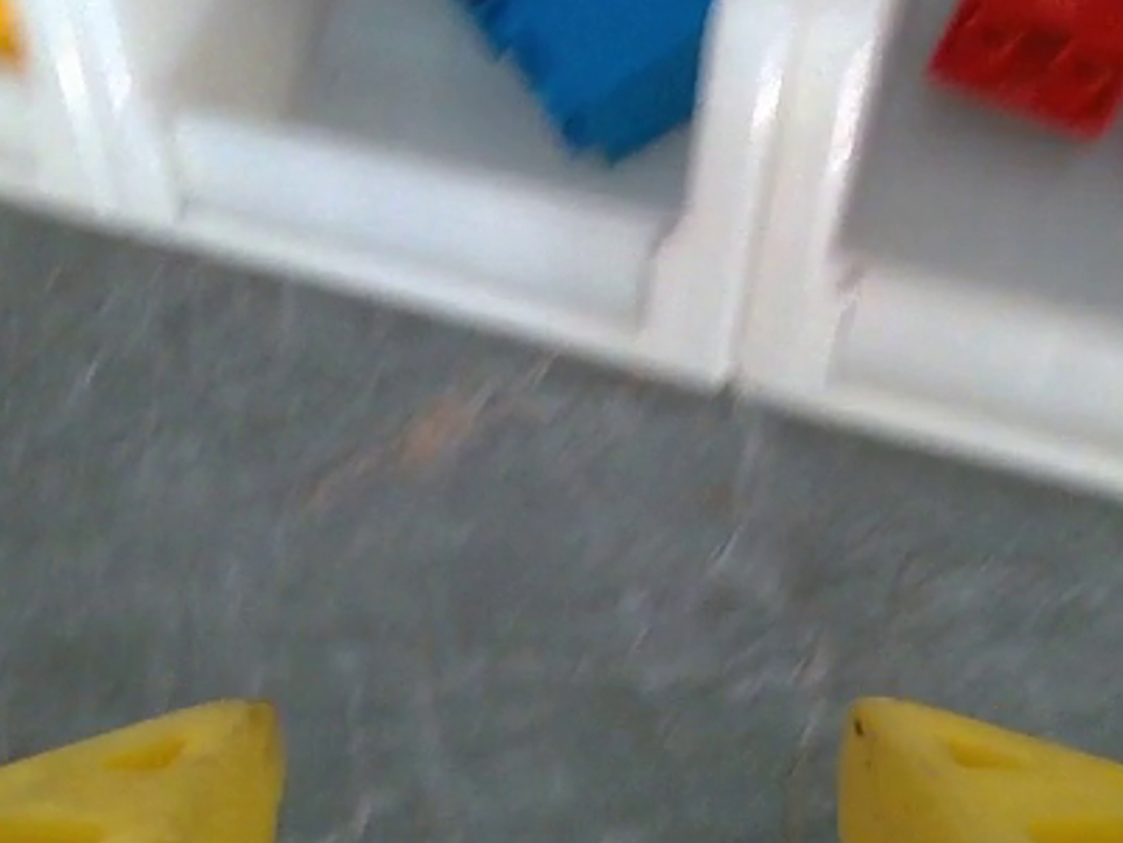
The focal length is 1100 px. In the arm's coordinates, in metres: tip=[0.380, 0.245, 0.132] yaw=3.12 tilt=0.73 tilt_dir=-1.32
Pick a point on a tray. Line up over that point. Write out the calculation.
Tray: at (771, 281)
Going straight down, the gripper lands at: (706, 677)
Error right in the picture ≈ 0.017 m
Error up in the picture ≈ 0.059 m
Picture right, in the arm's axes = (cos(yaw), sin(yaw)) = (cos(3.12), sin(3.12)) = (-1.000, 0.022)
Picture up, in the arm's axes = (-sin(yaw), cos(yaw)) = (-0.022, -1.000)
Move = error right * picture right + error up * picture up = 0.017 * (-1.000, 0.022) + 0.059 * (-0.022, -1.000) = (-0.018, -0.059) m
Target = tip + move = (0.380, 0.245) + (-0.018, -0.059) = (0.362, 0.186) m
Distance to move = sqrt((-0.018)^2 + (-0.059)^2) = 0.062 m
Lined up to begin with (within 0.02 m)? 0.062 >= 0.02, so no
